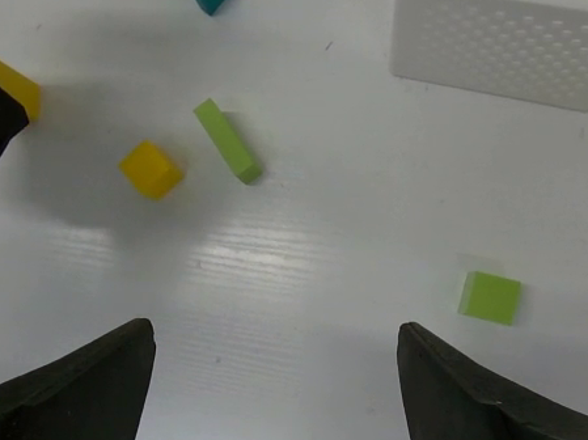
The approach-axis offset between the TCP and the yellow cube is 164 mm.
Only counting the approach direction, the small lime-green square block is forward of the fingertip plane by 88 mm.
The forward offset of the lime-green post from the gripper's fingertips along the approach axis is 173 mm.
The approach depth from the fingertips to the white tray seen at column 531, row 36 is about 152 mm.
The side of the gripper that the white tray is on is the right.
